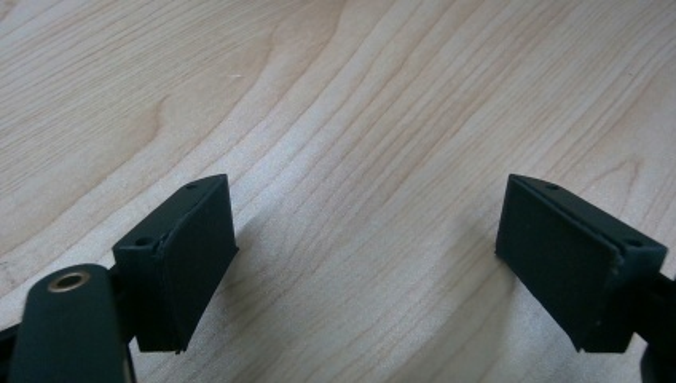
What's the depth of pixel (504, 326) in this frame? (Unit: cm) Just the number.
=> 9.3
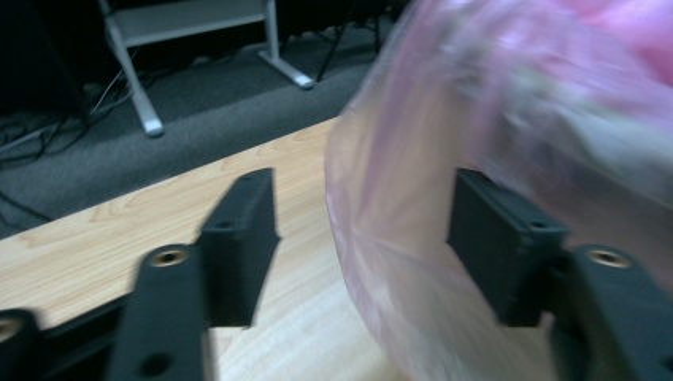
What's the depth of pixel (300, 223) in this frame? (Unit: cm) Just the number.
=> 30.3
